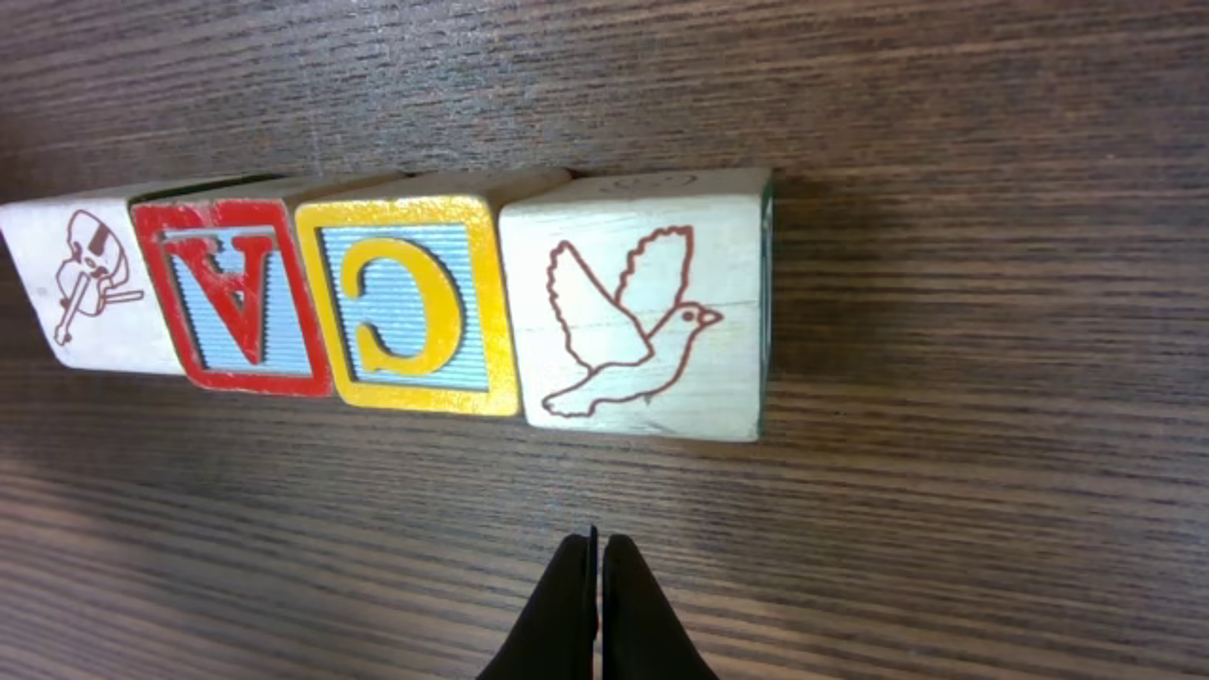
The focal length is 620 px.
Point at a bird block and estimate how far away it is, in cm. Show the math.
Location: (635, 252)
Opposite edges: (510, 304), (767, 304)
Apparent size = 767 - 510 = 257 px
True size ~ 3.0 cm
Distance = focal length * true size / apparent size = 620 * 3.0 / 257 = 7.2 cm
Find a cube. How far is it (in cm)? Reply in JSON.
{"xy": [216, 235], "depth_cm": 8.6}
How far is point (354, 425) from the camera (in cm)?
13.0
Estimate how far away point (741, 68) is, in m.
0.084
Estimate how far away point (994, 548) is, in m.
0.097
